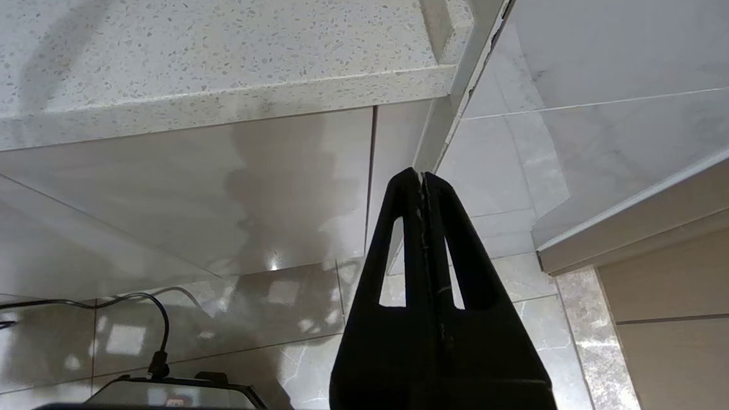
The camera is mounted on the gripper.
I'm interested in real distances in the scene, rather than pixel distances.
line length pixel (13, 349) to pixel (635, 291) - 154 cm
far object pixel (84, 60) vs pixel (13, 349) - pixel (13, 349)
pixel (710, 216) depth estimate - 62 cm
pixel (152, 169) z-depth - 38 cm
greater camera distance (pixel (410, 34), pixel (635, 291)) - pixel (635, 291)
